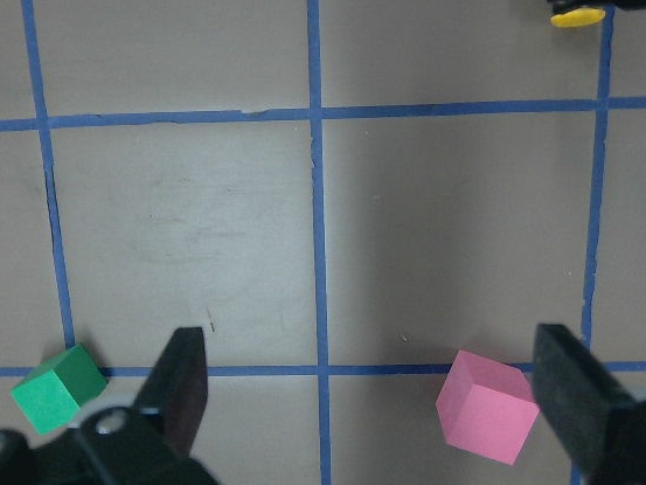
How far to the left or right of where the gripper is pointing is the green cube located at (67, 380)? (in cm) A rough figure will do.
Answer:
left: 25
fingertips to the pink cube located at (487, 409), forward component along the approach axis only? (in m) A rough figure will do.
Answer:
0.26
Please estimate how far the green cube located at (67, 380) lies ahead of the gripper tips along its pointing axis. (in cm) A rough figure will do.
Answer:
28
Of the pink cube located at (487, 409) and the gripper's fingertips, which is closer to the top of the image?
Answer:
The gripper's fingertips
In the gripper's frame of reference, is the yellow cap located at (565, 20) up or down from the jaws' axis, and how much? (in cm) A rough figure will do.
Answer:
up: 12
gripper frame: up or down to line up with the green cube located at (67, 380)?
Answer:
down
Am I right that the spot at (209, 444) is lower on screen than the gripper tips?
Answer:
Yep
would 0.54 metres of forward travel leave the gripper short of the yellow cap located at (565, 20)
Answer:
Nope
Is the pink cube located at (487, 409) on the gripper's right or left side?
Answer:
right
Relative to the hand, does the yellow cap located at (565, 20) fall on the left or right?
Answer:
right
